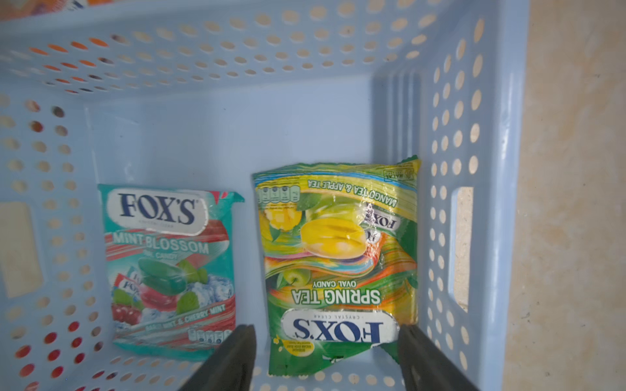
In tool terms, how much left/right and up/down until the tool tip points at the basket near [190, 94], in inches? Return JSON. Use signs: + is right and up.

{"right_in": -4.2, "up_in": 3.3}

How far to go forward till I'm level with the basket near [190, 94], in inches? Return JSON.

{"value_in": 5.3}

